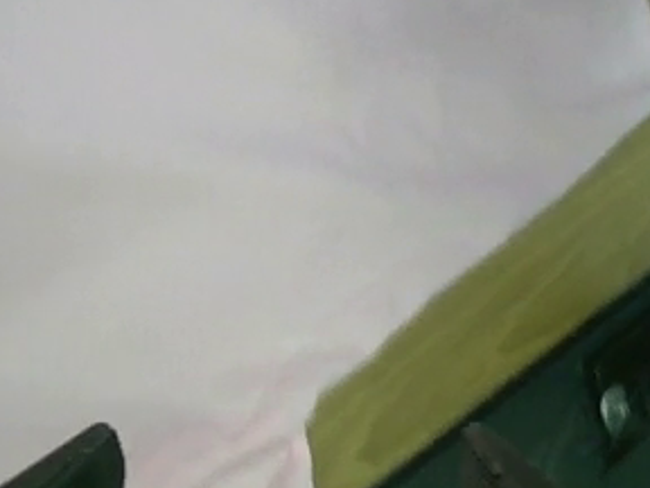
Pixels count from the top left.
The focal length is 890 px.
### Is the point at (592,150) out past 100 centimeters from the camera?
No.

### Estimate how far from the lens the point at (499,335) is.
About 46.2 centimeters.

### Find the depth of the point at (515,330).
About 47.1 centimeters.

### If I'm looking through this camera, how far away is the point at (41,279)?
About 30.6 centimeters.

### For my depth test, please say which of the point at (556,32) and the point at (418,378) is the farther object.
The point at (556,32).

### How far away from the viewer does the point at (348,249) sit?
About 39.8 centimeters.

